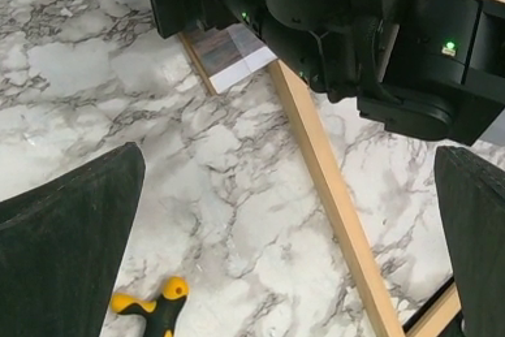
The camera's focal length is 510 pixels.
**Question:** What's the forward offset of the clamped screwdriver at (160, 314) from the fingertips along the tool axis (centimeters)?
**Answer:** 3.5

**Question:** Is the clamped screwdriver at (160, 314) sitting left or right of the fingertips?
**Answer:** left

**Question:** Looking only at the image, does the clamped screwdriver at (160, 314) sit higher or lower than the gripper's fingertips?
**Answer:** lower

